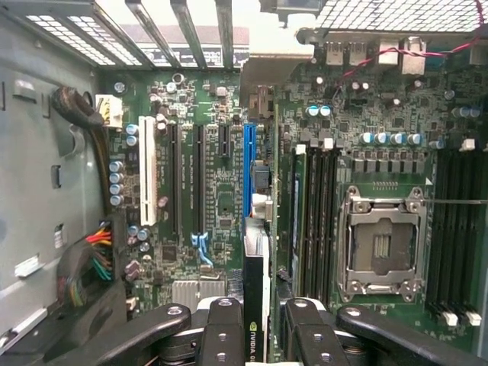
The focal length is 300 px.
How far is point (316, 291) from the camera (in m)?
0.26
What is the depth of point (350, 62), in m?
0.23
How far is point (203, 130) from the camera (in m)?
0.24
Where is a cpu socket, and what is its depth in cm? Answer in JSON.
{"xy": [382, 230], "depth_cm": 25.5}
